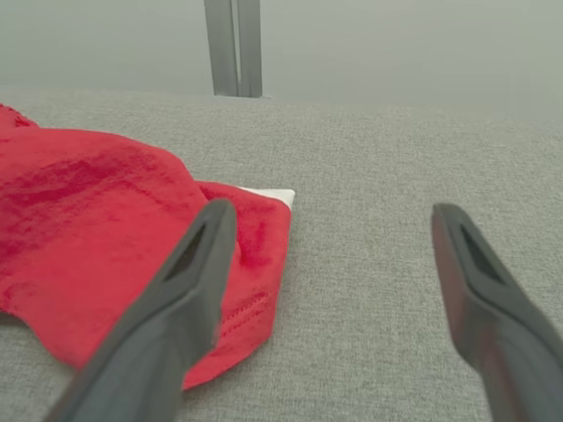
From the camera's viewpoint, the farther of point 338,298 and point 233,160 is point 233,160.
The camera depth at point 362,291 is 24.7 cm.
From the lens, point 449,219 is about 9.7 cm away.
From the viewpoint of this photo, point 222,415 is 20.1 cm away.
Point 361,114 lies at roughly 42.0 cm from the camera.
